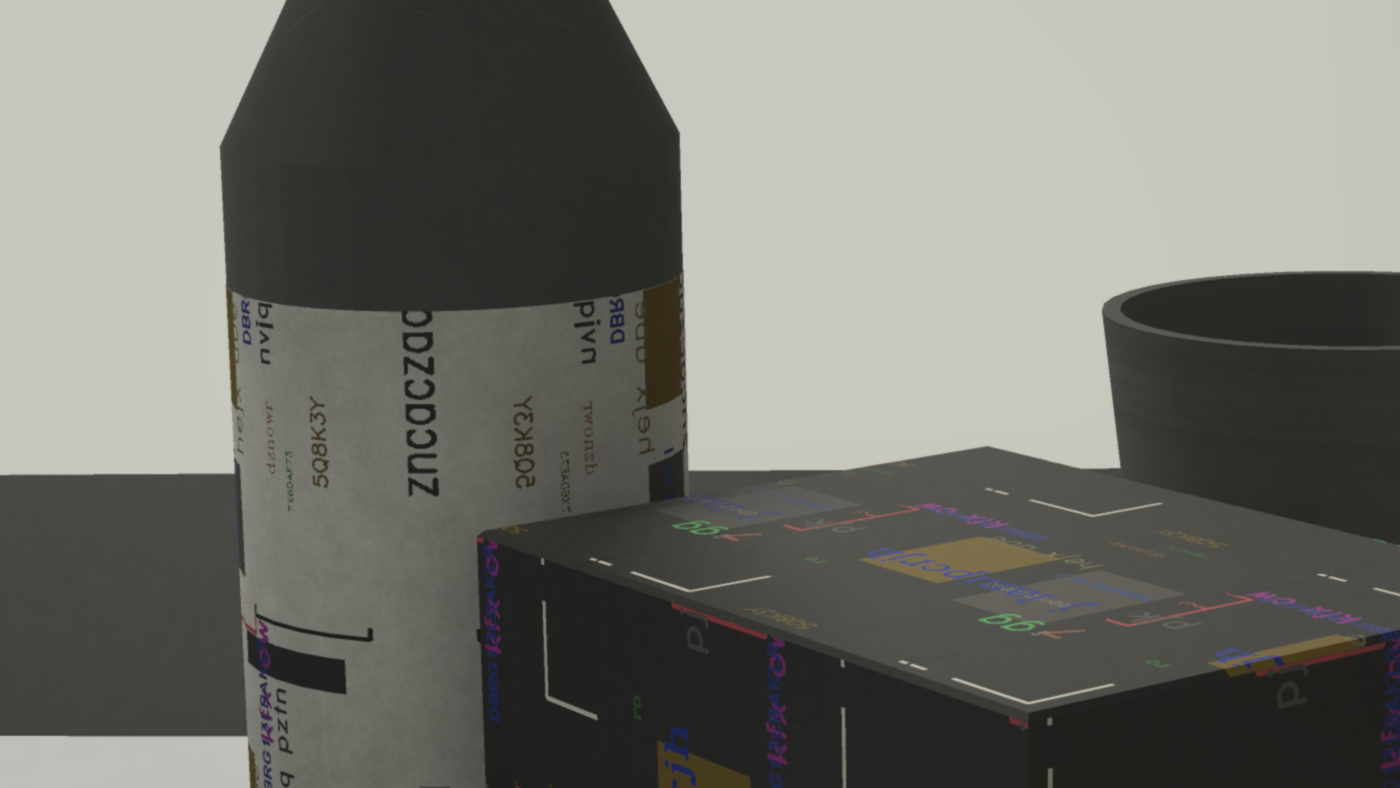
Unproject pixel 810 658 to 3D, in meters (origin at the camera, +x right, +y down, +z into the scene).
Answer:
(0.013, 0.031, 0.404)

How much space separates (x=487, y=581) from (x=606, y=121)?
6.9cm

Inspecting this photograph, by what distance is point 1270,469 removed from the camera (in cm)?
54.5

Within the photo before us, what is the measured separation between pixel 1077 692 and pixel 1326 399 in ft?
0.56

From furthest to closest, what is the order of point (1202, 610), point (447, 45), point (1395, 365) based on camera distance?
point (1395, 365) > point (447, 45) > point (1202, 610)

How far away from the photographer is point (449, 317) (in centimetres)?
48.1

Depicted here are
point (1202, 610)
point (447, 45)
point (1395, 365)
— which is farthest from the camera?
point (1395, 365)

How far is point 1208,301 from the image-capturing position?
0.60 meters

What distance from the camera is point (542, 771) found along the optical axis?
1.503 ft

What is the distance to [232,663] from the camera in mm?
4058

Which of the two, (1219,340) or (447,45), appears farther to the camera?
(1219,340)

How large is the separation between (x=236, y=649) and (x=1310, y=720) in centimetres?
378.4

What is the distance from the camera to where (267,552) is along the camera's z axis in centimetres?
50.2

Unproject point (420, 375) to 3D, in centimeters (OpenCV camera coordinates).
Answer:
(-3.9, -0.3, 48.3)

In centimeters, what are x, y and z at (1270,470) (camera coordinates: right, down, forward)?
(8.9, 1.2, 54.5)

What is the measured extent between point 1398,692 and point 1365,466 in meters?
0.14

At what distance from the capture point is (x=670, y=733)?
1.414ft

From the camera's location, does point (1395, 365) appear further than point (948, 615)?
Yes

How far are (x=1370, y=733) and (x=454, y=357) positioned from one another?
14.4cm

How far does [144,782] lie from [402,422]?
0.733ft

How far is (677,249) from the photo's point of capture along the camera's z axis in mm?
507

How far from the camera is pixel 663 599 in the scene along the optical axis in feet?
1.41

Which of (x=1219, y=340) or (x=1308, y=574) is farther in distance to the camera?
(x=1219, y=340)
